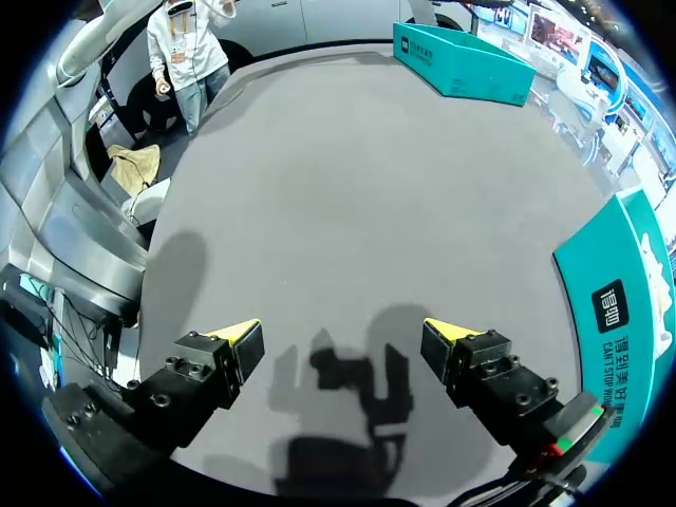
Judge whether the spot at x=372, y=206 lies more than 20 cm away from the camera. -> yes
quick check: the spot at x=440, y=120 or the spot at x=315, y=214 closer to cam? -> the spot at x=315, y=214
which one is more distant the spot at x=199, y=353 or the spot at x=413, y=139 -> the spot at x=413, y=139
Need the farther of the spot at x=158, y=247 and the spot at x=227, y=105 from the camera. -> the spot at x=227, y=105
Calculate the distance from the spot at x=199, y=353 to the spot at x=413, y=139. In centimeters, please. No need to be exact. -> ~37 cm
